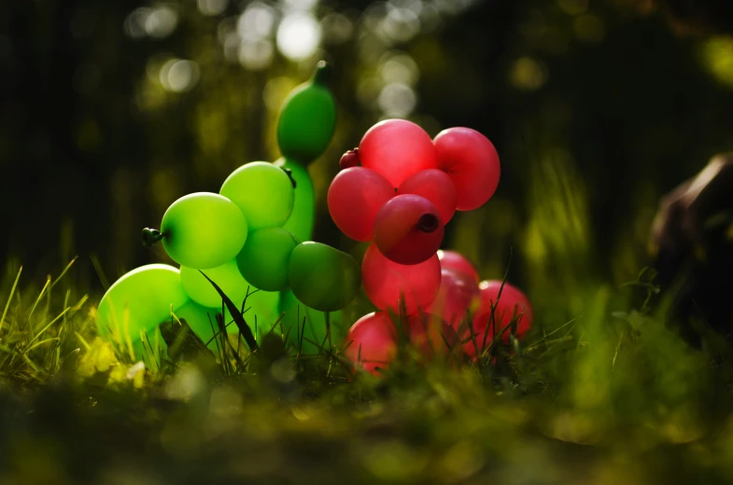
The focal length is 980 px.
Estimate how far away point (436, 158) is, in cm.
65.8
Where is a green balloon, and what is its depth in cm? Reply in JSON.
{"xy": [307, 119], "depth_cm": 70.0}
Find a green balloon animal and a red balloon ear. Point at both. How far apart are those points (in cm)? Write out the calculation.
Green balloon animal: at (244, 243), depth ≈ 63.6 cm
Red balloon ear: at (469, 165), depth ≈ 64.9 cm
Gap across the image ≈ 15.6 cm
Depth gap = 64.9 - 63.6 = 1.3 cm
Straight-line distance = √(gap across the image² + depth gap²) = √(15.6² + 1.3²) = 15.7 cm
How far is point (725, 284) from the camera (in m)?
0.798
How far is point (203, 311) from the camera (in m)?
0.671
